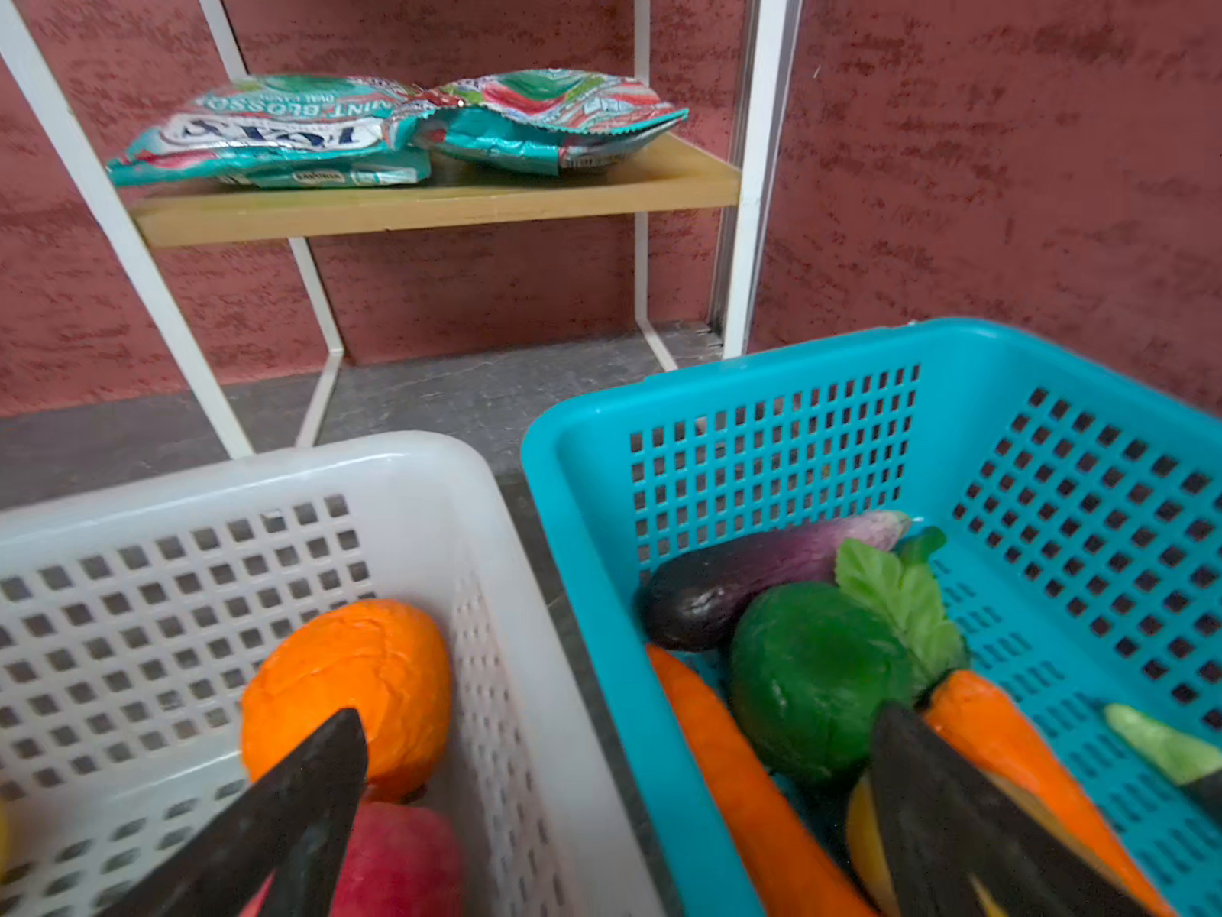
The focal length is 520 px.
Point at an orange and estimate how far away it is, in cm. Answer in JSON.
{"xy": [370, 657], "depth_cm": 17.1}
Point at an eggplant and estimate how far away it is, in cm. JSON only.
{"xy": [696, 597], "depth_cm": 22.2}
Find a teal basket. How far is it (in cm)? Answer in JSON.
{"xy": [1144, 562], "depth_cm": 21.5}
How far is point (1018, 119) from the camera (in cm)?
26.5
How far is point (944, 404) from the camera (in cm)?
27.2
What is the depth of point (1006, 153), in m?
0.27
